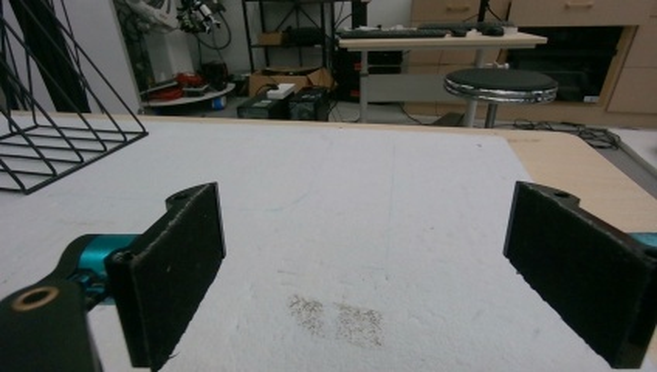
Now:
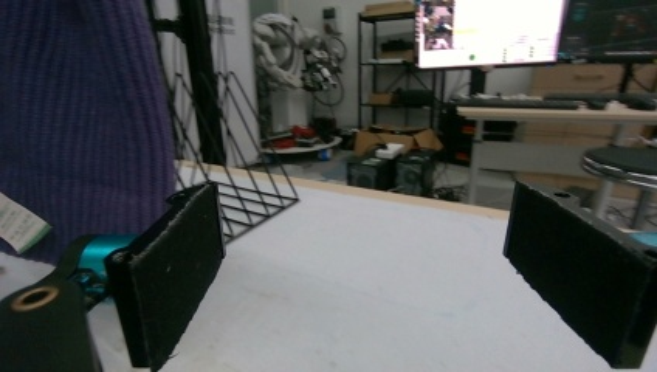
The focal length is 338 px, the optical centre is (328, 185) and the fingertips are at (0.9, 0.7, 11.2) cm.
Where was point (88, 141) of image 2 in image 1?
out of view
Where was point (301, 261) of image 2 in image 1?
[135, 187]
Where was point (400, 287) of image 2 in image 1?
[236, 194]
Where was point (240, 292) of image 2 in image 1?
[56, 225]
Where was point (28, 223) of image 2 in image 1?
out of view
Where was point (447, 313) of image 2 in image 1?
[275, 209]
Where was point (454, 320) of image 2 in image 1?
[281, 212]
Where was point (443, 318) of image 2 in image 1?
[272, 212]
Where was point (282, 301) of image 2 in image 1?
[106, 225]
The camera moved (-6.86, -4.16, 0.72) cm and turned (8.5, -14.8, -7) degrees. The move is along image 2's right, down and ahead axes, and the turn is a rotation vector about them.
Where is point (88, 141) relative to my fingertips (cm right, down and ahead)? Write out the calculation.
Same point in image 1: out of view, so can't triangulate
Estimated depth ≈ 20.4 cm
Right of the camera ≈ -14.7 cm
Down from the camera ≈ -2.7 cm
Offset = (right, down, depth) − fingertips = (-14.7, -2.7, 20.4) − (0.9, 0.7, 11.2) = (-15.6, -3.4, 9.2) cm
Between the fingers? no
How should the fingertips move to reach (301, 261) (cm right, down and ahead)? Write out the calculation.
Same point in image 1: (135, 187)
Lens distortion: small
Corrected for the turn = (135, 187) rotated by (-8.5, 14.8, 7) degrees = (235, 218)
Parallax in x = 235 − 301 = -66 px
Pixels from centre = 235 − 328 = -93 px
Depth = (focal length × move right − pixels from centre × move ahead) ÷ parallax = (338 × (-6.86) − (-93) × 0.72) ÷ (-66) = (-2318.68 − (-66.96)) ÷ (-66) = -2251.72 ÷ (-66) = 34.1 cm
Right of the camera = (x − centre x) × depth ÷ focal length = (301 − 328) × 34.1 ÷ 338 = -2.7 cm
Down from the camera = (y − centre y) × depth ÷ focal length = (261 − 185) × 34.1 ÷ 338 = 7.7 cm
Offset = (right, down, depth) − fingertips = (-2.7, 7.7, 34.1) − (0.9, 0.7, 11.2) = (-3.6, 7.0, 22.9) cm
Between the fingers? no
